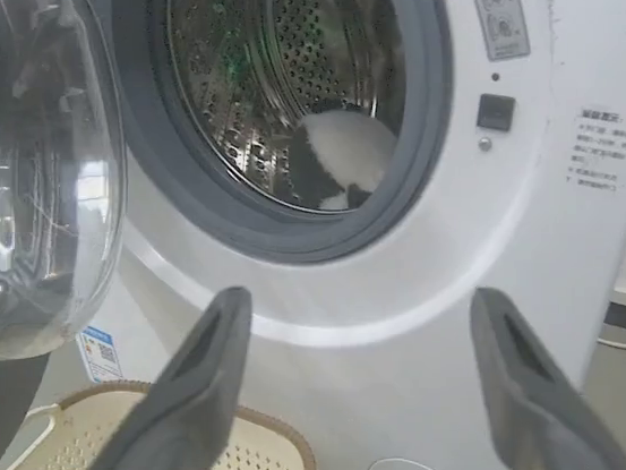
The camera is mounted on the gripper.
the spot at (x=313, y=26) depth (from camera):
81.5 cm
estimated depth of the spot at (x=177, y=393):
8.3 cm
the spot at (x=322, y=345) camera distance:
52.1 cm
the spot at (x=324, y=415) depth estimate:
56.3 cm
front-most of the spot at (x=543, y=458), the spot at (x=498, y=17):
the spot at (x=543, y=458)
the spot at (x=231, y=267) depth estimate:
56.6 cm
